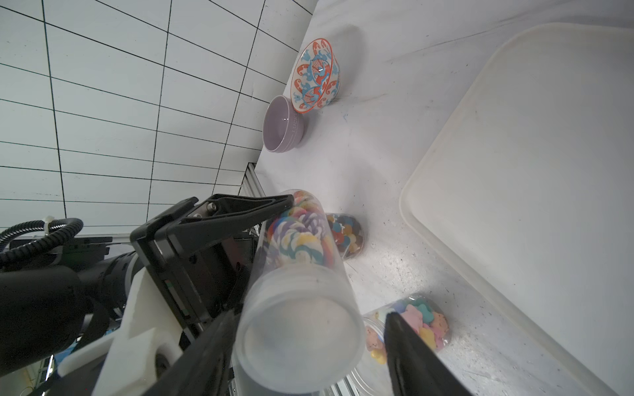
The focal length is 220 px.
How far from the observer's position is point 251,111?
625mm

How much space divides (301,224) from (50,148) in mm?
642

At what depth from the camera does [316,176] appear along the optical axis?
46.4 centimetres

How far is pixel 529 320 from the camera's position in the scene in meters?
0.206

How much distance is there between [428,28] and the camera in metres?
0.296

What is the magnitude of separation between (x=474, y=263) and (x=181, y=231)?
0.933 ft

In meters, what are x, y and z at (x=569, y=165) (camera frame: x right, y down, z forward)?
(0.225, -0.026, 0.190)

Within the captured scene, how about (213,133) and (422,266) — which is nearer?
(422,266)

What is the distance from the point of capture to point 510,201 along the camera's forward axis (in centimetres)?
21.9

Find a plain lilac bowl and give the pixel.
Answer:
(282,125)

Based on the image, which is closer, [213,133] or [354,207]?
[354,207]

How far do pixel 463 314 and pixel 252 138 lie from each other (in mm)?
623

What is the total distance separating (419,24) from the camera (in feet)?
1.006

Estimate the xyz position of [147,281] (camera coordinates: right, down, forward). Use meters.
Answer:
(-0.104, 0.051, 0.144)

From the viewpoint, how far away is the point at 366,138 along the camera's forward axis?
367mm

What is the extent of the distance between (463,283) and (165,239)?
0.968ft

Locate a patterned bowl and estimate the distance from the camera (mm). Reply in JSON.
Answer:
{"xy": [316, 76], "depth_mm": 455}

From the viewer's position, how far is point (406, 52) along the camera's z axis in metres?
0.319

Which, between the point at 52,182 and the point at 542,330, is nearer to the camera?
the point at 542,330
